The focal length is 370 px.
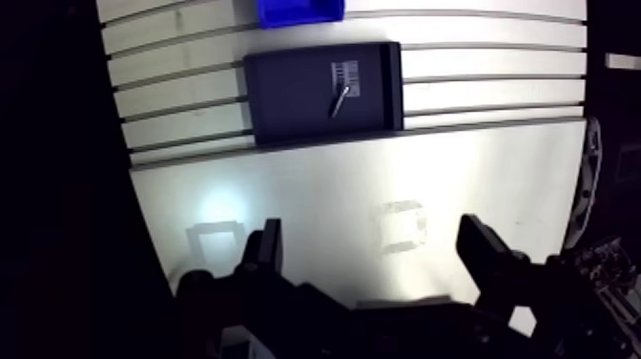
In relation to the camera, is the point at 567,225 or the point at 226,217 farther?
the point at 567,225

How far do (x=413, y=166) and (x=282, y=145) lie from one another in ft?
0.658

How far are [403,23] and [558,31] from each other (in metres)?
0.286

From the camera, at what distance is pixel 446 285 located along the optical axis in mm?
645

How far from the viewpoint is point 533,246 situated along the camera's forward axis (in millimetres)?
624

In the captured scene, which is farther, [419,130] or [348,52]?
[419,130]

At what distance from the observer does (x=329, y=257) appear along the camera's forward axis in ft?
1.977

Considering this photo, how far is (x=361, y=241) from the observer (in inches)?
23.34

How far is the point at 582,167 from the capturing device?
56.9 cm

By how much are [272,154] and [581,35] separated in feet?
1.889

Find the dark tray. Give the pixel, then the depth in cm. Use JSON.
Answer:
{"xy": [280, 90], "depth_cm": 49.4}

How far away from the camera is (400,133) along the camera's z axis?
0.531 metres

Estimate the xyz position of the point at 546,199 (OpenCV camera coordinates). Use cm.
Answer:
(44.9, 2.9, 58.0)

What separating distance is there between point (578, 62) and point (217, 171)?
2.114ft

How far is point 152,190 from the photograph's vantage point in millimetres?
537

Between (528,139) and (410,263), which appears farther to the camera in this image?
(410,263)

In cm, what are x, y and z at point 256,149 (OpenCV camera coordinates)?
(-7.3, -4.9, 52.7)

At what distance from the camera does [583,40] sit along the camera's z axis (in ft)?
1.547
